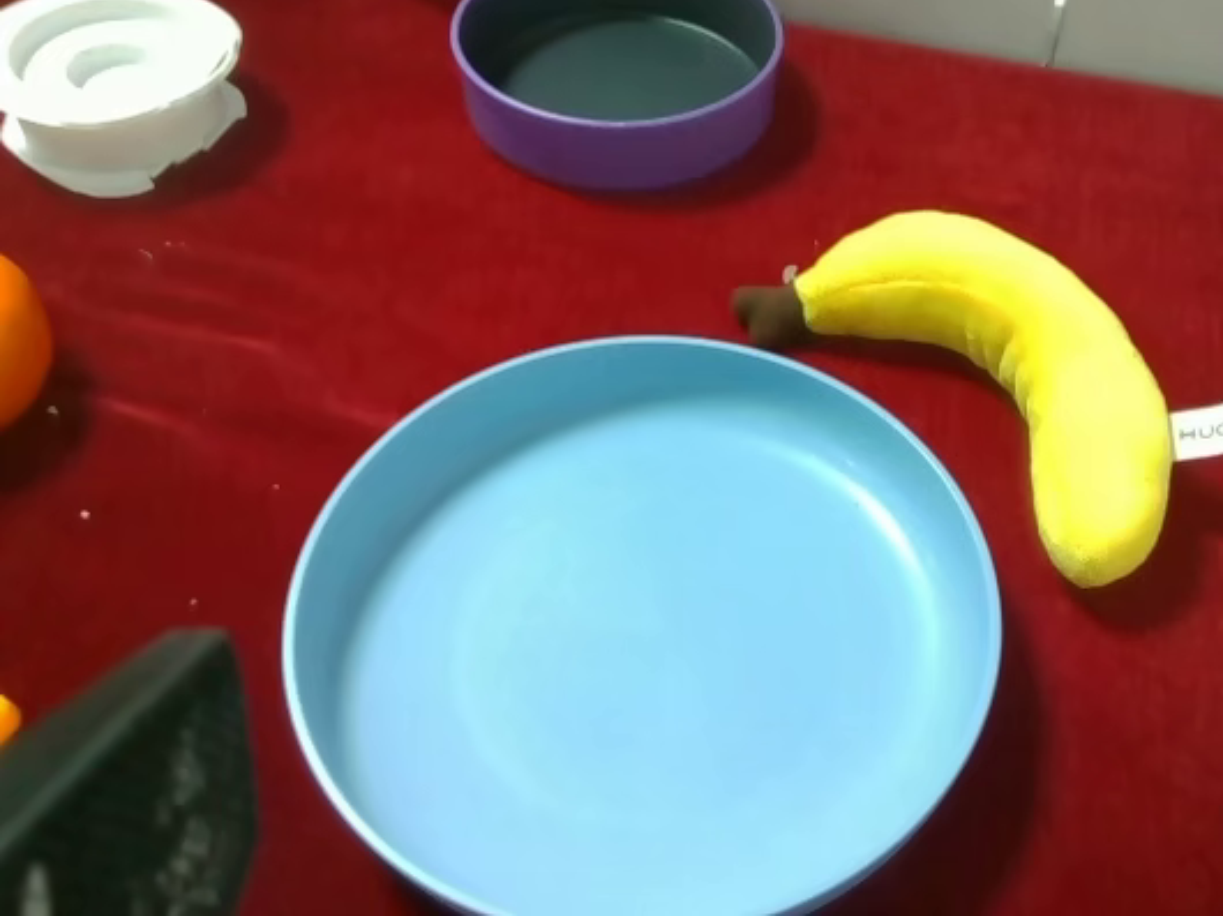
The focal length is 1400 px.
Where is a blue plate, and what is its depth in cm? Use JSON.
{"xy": [649, 619], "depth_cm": 44.4}
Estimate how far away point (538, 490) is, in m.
0.47
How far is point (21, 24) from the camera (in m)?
0.59
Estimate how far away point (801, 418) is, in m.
0.49
